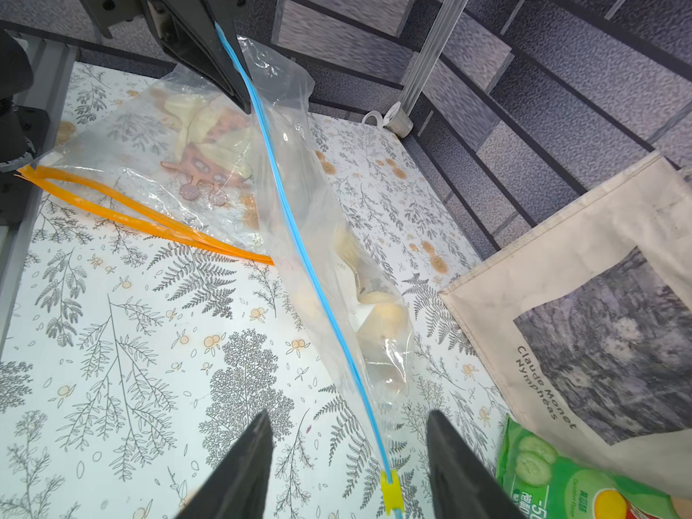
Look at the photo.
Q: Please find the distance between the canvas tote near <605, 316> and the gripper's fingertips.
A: 36 centimetres
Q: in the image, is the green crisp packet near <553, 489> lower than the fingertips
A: yes
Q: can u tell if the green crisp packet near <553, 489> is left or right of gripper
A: right
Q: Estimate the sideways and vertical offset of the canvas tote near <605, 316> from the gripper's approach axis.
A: right 28 centimetres; down 10 centimetres
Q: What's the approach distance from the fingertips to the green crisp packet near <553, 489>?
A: 11 centimetres
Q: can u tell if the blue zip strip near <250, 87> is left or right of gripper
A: left
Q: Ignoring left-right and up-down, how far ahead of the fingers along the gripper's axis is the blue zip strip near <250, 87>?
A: 16 centimetres
